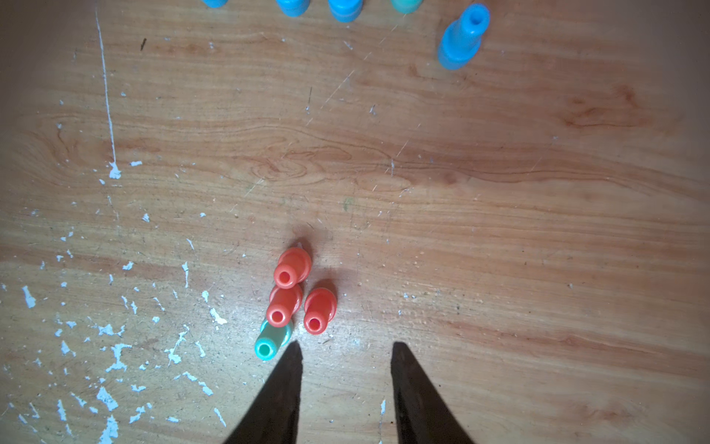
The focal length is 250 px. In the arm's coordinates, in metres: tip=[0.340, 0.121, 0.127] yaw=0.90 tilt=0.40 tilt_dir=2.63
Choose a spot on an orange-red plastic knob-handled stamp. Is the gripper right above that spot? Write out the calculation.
Orange-red plastic knob-handled stamp: pixel (321, 302)
Going straight down, the gripper lands at: (358, 271)
Error right in the picture ~ -0.028 m
Error up in the picture ~ -0.018 m
Picture right, in the arm's axes = (cos(yaw), sin(yaw)) = (cos(0.90), sin(0.90)) = (0.622, 0.783)
Picture up, in the arm's axes = (-sin(yaw), cos(yaw)) = (-0.783, 0.622)
Move = error right * picture right + error up * picture up = -0.028 * (0.622, 0.783) + (-0.018) * (-0.783, 0.622) = (-0.003, -0.033) m
New position = tip + move = (0.340, 0.121) + (-0.003, -0.033) = (0.337, 0.088) m
Distance to move = sqrt((-0.003)**2 + (-0.033)**2) = 0.033 m
Lined up (within 0.02 m)? 0.033 >= 0.02, so no
